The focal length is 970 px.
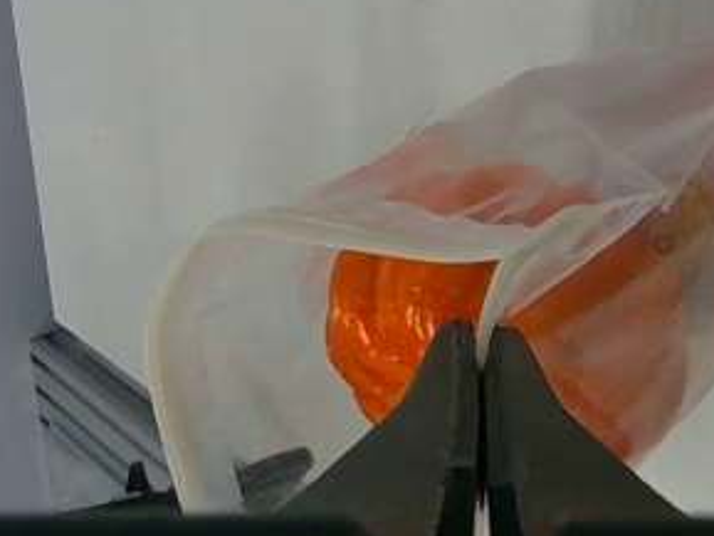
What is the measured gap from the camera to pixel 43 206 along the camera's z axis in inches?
28.11

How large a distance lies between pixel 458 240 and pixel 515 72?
7.74 inches

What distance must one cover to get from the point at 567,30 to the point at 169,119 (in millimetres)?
281

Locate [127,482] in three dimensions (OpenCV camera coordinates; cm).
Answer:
(-15.9, 15.1, 72.1)

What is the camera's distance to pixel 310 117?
44.7 centimetres

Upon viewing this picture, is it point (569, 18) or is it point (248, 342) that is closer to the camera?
point (248, 342)

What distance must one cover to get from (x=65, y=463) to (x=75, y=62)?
0.36 m

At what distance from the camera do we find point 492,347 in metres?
0.13

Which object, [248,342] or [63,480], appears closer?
[248,342]

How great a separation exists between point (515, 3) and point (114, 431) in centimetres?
49.8

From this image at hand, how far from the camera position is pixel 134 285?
640 mm

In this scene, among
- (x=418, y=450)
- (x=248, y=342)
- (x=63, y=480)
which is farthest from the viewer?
(x=63, y=480)

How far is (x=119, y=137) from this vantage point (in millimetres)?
594

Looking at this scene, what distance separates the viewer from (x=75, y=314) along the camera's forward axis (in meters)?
0.73

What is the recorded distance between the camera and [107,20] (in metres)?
0.56

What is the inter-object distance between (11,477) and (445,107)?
61.0 centimetres

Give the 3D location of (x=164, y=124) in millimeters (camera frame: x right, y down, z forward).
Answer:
(-105, -80, 551)

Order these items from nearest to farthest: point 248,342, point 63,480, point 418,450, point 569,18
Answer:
1. point 418,450
2. point 248,342
3. point 569,18
4. point 63,480

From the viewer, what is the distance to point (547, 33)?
0.33 m

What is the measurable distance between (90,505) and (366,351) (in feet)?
2.21

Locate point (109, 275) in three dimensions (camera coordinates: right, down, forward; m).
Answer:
(-0.160, 0.004, 0.664)

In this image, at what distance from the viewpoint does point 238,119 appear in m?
0.49
